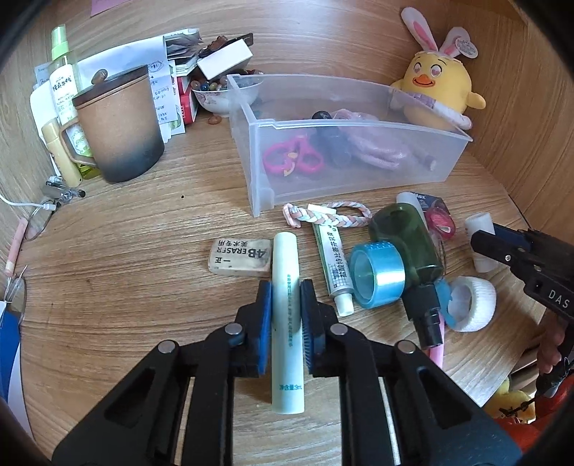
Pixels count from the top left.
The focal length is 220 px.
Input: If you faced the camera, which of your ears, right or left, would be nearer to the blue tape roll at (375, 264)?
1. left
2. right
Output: 1
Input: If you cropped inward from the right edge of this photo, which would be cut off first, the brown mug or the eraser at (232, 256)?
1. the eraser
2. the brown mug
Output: 1
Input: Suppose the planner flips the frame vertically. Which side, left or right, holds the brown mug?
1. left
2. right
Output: 1
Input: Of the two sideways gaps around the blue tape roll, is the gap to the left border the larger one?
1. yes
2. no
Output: 1
